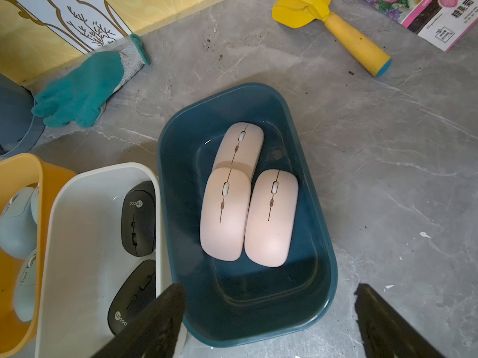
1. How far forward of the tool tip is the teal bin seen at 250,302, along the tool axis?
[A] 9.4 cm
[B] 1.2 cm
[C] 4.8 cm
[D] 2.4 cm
[A]
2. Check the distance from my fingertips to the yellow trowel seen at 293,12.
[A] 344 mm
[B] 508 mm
[A]
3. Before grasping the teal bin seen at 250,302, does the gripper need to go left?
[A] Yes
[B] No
[A]
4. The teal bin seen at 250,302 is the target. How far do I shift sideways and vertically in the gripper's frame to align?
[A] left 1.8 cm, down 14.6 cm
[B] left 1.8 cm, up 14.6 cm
[A]
